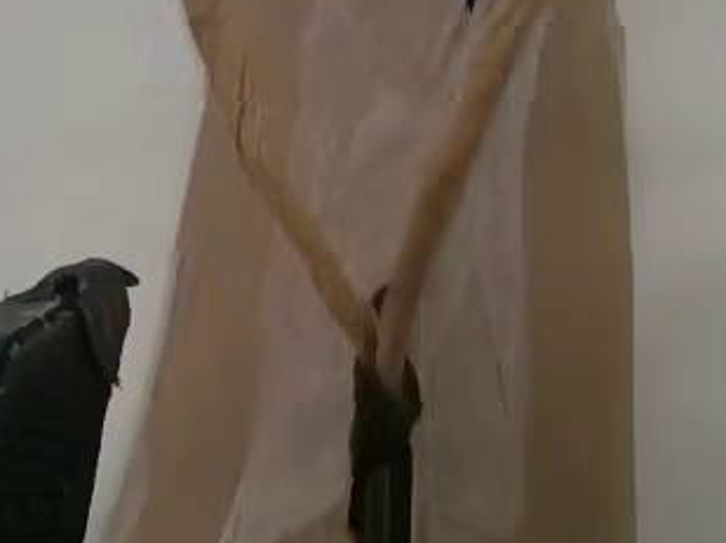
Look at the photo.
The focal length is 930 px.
Prompt: depth check: the surface at x=666, y=191 beyond the surface at x=19, y=12?
a) No
b) Yes
Response: a)

Prompt: depth check: the surface at x=24, y=400 beyond the surface at x=649, y=172?
a) No
b) Yes
Response: a)

Prompt: depth check: the surface at x=123, y=292 beyond the surface at x=17, y=318?
a) No
b) Yes
Response: b)

Prompt: At what distance from the camera does the surface at x=38, y=450 appear?
a) 79 millimetres
b) 329 millimetres
c) 161 millimetres
d) 39 millimetres
Response: a)

